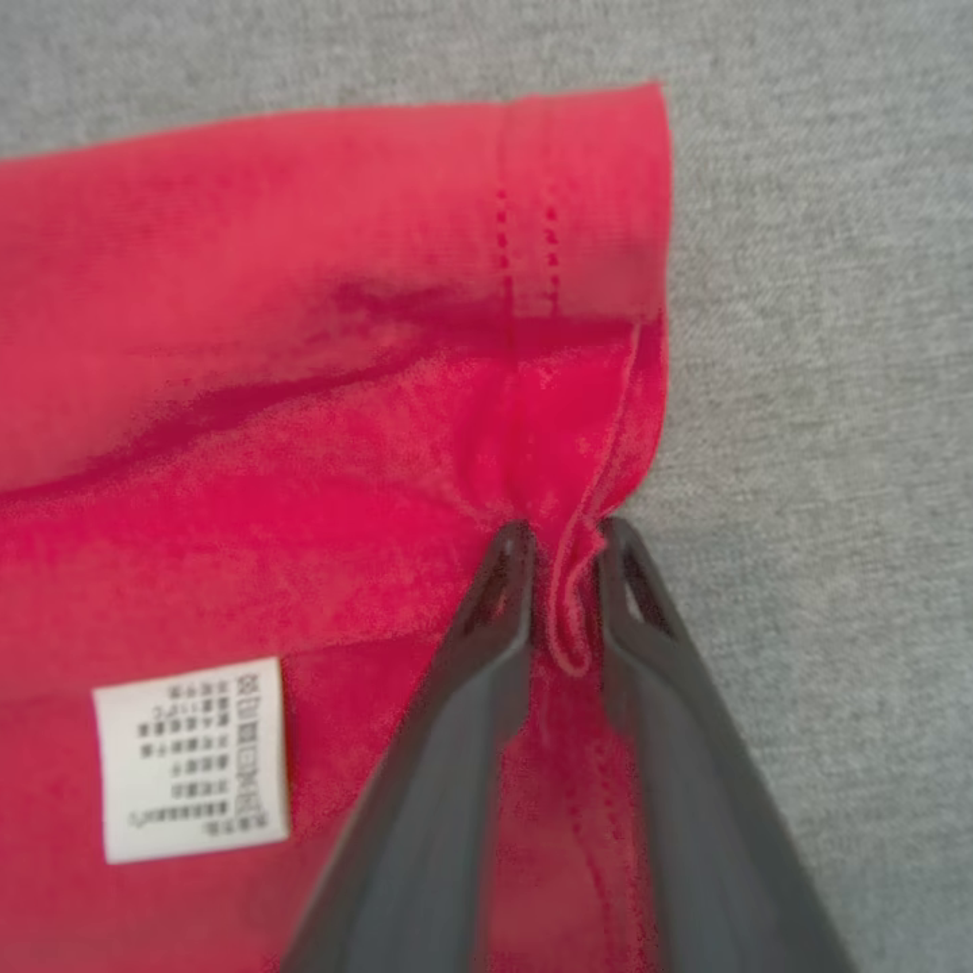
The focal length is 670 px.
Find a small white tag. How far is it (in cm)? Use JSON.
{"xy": [193, 747], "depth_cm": 9.0}
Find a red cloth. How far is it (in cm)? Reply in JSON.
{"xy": [134, 400], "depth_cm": 8.5}
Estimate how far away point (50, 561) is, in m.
0.091
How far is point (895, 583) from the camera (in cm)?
9.9
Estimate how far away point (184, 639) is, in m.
0.091
